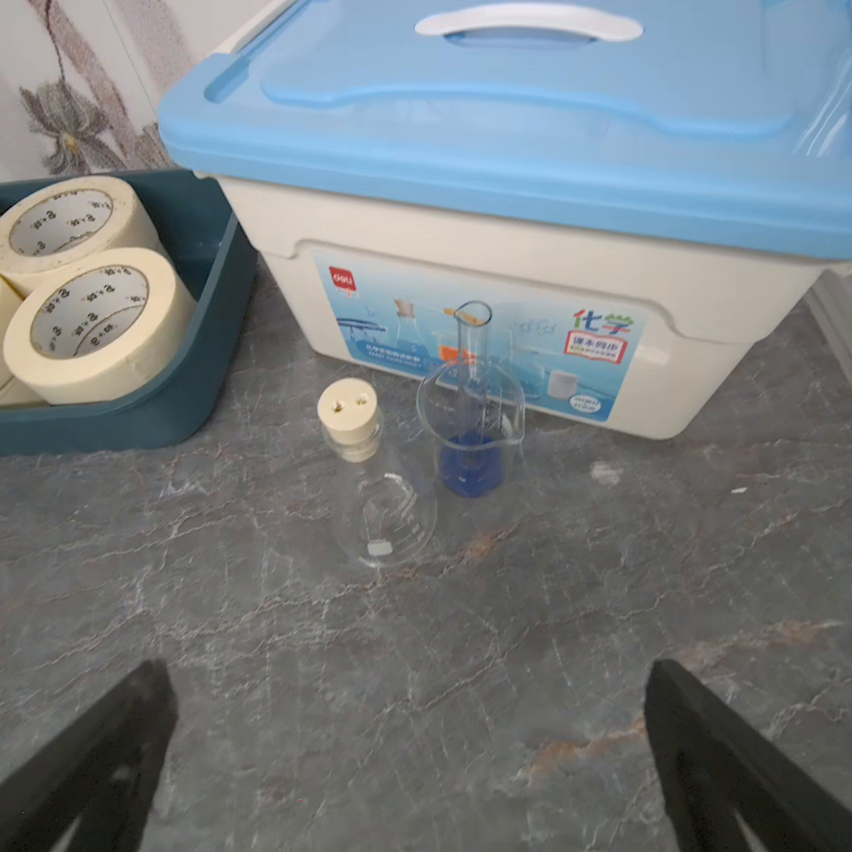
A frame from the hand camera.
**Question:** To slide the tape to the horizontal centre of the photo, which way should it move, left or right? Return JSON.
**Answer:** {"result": "right"}

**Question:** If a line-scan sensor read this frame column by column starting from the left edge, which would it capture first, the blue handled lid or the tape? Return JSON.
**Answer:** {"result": "the tape"}

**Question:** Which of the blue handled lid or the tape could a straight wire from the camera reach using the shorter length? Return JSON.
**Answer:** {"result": "the blue handled lid"}

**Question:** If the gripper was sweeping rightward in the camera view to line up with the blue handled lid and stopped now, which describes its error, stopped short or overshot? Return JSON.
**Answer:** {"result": "stopped short"}

